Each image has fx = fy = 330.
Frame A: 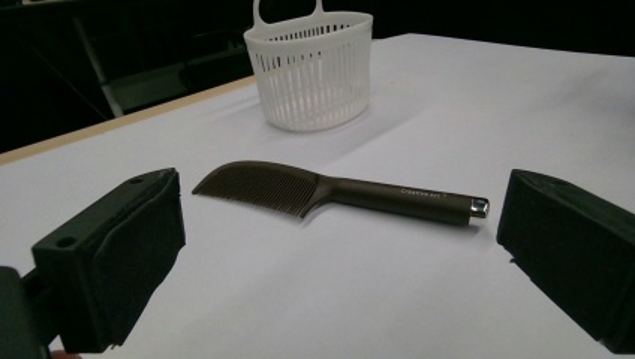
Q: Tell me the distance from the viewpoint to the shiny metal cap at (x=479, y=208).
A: 7.8 in
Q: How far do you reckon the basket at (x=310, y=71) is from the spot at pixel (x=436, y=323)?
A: 9.1 in
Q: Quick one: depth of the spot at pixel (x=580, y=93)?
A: 15.0 in
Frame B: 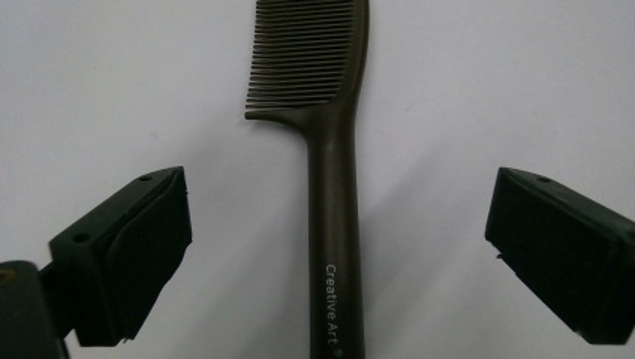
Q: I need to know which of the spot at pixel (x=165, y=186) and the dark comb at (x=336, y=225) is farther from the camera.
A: The dark comb at (x=336, y=225)
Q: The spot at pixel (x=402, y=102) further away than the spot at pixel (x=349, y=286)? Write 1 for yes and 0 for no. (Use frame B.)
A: 1
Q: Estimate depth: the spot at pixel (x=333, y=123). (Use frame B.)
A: 5.0 in
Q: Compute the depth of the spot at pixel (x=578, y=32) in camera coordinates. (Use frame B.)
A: 5.8 in
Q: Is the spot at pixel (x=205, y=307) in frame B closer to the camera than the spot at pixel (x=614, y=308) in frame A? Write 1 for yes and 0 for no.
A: 0
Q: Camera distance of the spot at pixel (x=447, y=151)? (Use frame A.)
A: 11.5 in
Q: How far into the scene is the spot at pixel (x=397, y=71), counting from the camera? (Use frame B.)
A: 5.7 in
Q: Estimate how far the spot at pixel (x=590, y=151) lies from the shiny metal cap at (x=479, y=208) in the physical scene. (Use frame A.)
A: 6.3 in
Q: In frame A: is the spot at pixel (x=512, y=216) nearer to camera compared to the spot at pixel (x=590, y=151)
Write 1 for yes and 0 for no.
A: 1
